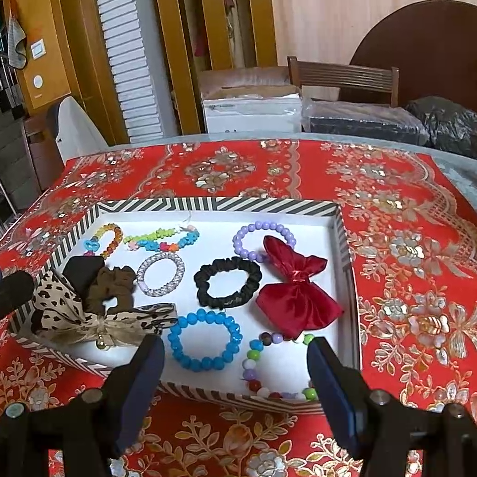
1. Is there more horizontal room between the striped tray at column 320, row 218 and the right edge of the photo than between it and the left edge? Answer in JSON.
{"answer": "no"}
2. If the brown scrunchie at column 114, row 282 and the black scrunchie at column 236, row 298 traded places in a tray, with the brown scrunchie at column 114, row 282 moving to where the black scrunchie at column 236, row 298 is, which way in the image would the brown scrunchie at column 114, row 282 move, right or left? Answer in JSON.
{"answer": "right"}
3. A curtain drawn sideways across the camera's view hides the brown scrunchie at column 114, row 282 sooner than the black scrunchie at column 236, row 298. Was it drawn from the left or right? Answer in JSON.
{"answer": "left"}
